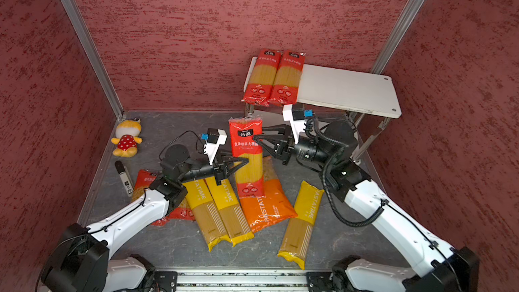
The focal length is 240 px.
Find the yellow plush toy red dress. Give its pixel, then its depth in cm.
(127, 139), 104.4 cm
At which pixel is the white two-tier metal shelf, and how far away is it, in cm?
(352, 92), 132.7 cm
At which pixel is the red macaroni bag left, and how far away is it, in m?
(183, 211), 0.870 m
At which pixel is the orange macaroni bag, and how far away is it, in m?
(273, 206), 0.882 m
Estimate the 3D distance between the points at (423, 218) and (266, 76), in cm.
72.0
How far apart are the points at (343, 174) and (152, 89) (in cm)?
92.1
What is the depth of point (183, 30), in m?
0.926
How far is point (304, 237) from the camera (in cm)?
82.2
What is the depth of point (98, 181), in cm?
103.2
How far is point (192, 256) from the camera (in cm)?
80.9
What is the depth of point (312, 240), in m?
0.842
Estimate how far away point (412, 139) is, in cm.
87.2
